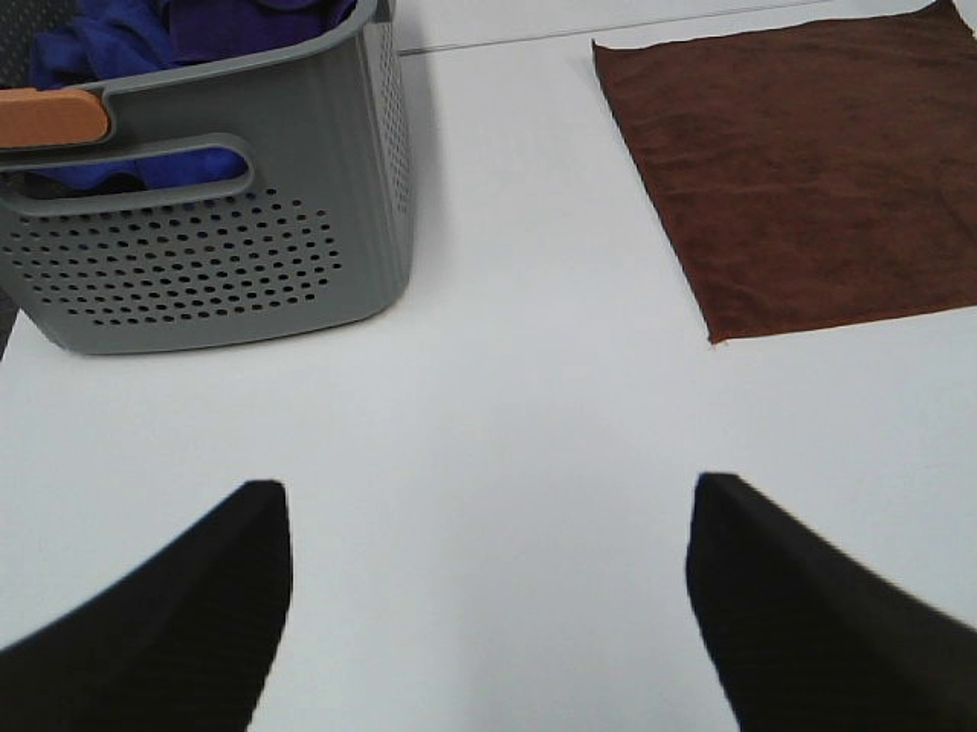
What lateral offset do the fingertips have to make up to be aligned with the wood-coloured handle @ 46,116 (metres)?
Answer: Should be 0.18 m left.
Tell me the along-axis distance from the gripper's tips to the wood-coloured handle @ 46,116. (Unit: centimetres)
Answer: 24 cm in the pointing direction.
